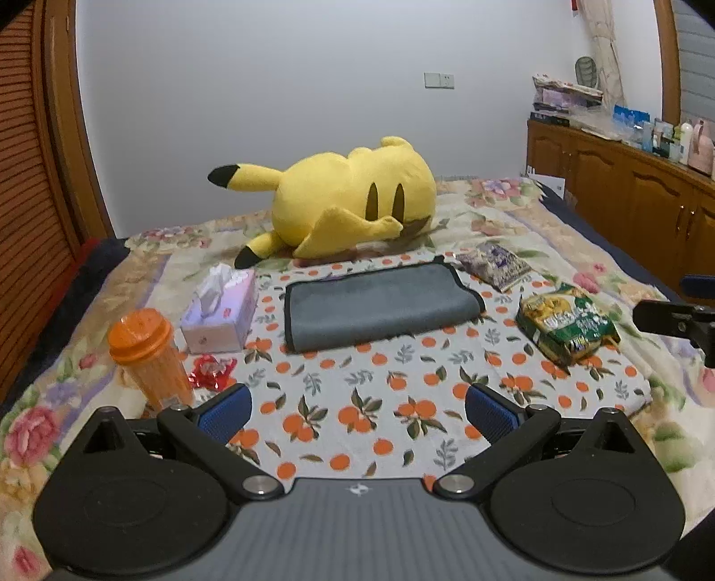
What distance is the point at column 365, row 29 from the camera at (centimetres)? Roughly 123.9 cm
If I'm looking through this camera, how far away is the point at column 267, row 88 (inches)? Roughly 53.1 in
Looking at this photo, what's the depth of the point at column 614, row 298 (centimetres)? Roughly 53.9 cm
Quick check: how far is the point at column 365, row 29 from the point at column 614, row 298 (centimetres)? Roughly 163.7 cm
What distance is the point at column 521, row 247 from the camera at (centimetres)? Roughly 71.6 cm
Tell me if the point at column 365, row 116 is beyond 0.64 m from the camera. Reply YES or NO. YES
